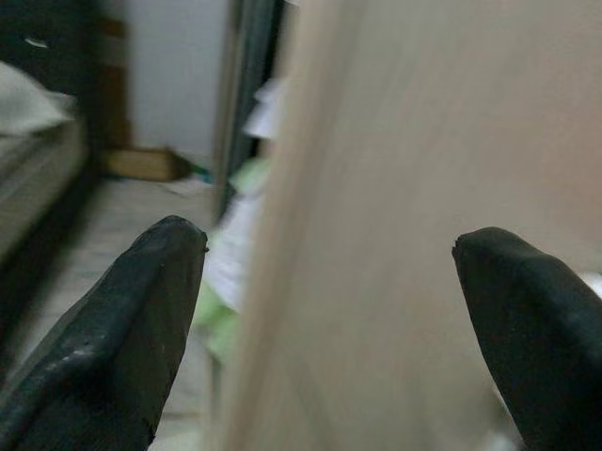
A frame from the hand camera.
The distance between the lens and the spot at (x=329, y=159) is 0.20 m.
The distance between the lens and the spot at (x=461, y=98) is 0.19 m.
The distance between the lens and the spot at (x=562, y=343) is 0.06 m.
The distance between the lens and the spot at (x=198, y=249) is 0.09 m.
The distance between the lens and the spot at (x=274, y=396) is 0.31 m.
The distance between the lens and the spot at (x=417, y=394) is 0.34 m.
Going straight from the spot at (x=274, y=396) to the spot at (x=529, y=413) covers 0.27 m.
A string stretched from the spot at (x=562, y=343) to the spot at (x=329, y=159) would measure 0.15 m.
